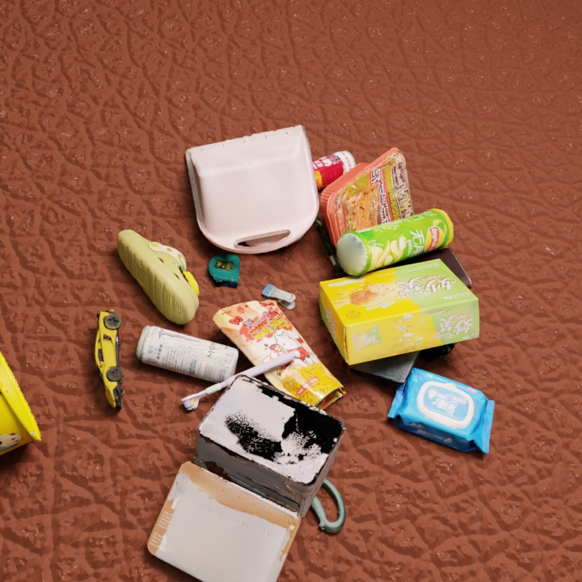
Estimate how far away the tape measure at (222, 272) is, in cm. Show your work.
Edges: (223, 253), (223, 285)
Physical span parallel to the image plane: about 5.3 cm
Span in pixels = 285 - 253 = 32 px
Focal length: about 740 px
Depth = focal length * physical span / span in pixels = 740 * 5.3 / 32 = 122.6 cm
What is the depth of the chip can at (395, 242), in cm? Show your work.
Edges: (337, 258), (453, 226)
Physical span parallel to the image plane: about 19.7 cm
Span in pixels = sqrt((453 - 337)^2 + (258 - 226)^2) = 120 px
Depth = focal length * physical span / span in pixels = 740 * 19.7 / 120 = 121.5 cm
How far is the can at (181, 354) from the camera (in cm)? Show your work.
Edges: (138, 341), (235, 368)
Physical span parallel to the image plane: about 15.2 cm
Span in pixels = sqrt((235 - 138)^2 + (368 - 341)^2) = 101 px
Depth = focal length * physical span / span in pixels = 740 * 15.2 / 101 = 111.4 cm
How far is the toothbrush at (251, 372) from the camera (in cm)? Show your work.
Edges: (183, 406), (302, 349)
Physical span parallel to the image plane: about 19.2 cm
Span in pixels = sqrt((302 - 183)^2 + (406 - 349)^2) = 132 px
Depth = focal length * physical span / span in pixels = 740 * 19.2 / 132 = 107.6 cm
